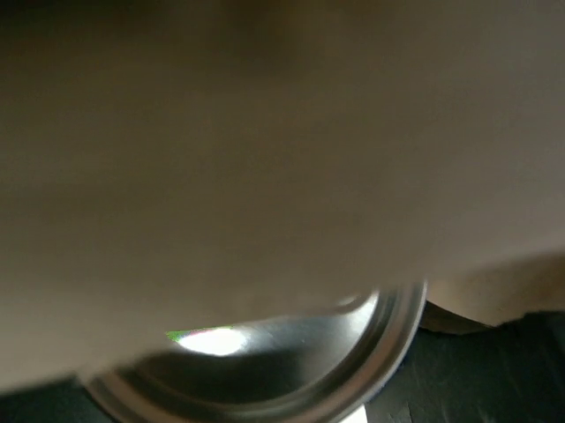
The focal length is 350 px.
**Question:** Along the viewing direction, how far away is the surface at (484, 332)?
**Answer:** 4 centimeters.

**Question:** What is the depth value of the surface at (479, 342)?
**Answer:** 4 centimeters.

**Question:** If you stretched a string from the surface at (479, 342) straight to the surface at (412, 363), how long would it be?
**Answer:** 2 centimeters.

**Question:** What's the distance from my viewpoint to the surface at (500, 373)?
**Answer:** 4 centimeters.

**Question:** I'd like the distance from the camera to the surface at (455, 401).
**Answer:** 5 centimeters.

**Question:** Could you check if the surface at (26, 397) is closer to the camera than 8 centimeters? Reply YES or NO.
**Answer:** YES.

